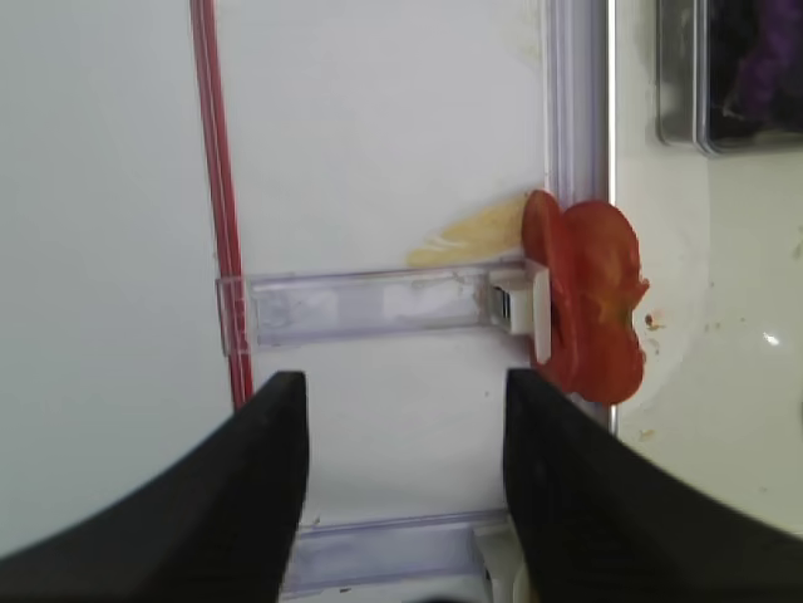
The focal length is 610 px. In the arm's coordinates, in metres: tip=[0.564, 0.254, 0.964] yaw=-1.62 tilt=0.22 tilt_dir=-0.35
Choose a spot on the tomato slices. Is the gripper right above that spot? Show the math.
Tomato slices: at (587, 295)
Spot straight below the gripper: (376, 266)
Gap right in the picture ≈ 0.091 m
Gap up in the picture ≈ -0.008 m
Picture right, in the arm's axes = (cos(yaw), sin(yaw)) = (cos(-1.62), sin(-1.62)) = (-0.049, -0.999)
Picture up, in the arm's axes = (-sin(yaw), cos(yaw)) = (0.999, -0.049)
Move = gap right × picture right + gap up × picture up = 0.091 × (-0.049, -0.999) + (-0.008) × (0.999, -0.049) = (-0.012, -0.091) m
Goal = tip + move = (0.564, 0.254) + (-0.012, -0.091) = (0.552, 0.163) m
Distance to move = √((-0.012)² + (-0.091)²) = 0.092 m
Lined up (within 0.02 m)? 0.092 ≥ 0.02, so no
